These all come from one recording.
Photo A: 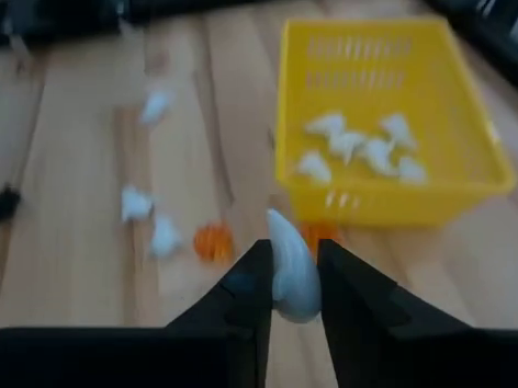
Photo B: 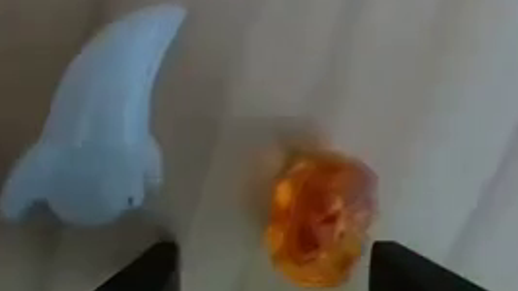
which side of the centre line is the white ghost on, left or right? left
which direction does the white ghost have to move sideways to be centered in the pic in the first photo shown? right
